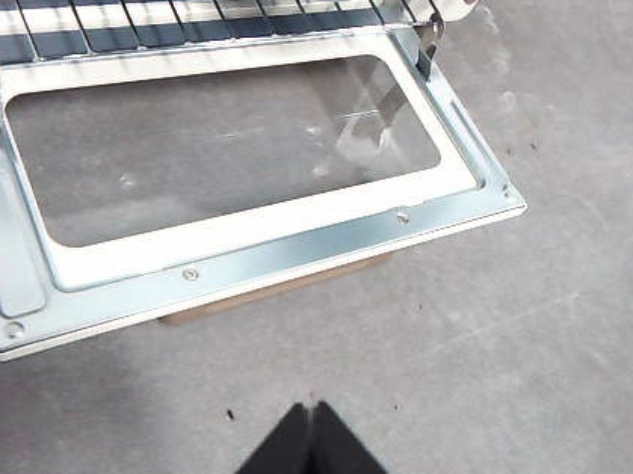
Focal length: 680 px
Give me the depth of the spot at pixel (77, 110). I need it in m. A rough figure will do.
0.39 m
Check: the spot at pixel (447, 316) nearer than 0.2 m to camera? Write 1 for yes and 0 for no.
0
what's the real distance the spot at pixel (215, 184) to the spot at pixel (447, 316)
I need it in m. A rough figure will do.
0.16 m
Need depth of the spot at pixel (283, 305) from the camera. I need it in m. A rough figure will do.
0.37 m
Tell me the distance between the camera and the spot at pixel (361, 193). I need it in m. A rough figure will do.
0.37 m
